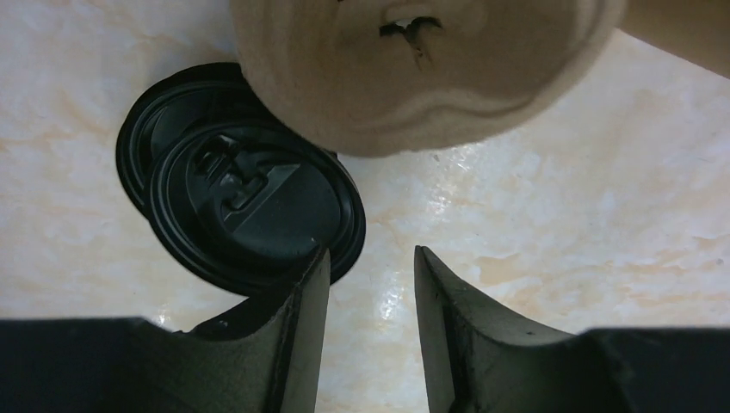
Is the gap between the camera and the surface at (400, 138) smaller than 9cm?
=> no
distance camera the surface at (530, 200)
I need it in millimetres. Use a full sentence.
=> The surface at (530, 200) lies at roughly 225mm from the camera.
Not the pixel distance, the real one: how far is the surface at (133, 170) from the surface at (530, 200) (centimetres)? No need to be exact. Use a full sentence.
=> The Euclidean distance from the surface at (133, 170) to the surface at (530, 200) measures 21cm.
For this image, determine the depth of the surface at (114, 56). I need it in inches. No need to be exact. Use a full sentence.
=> The surface at (114, 56) is at a depth of 6in.
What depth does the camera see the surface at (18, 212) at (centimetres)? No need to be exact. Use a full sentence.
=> In camera coordinates, the surface at (18, 212) has a depth of 20cm.
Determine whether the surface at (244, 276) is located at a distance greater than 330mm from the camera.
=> no
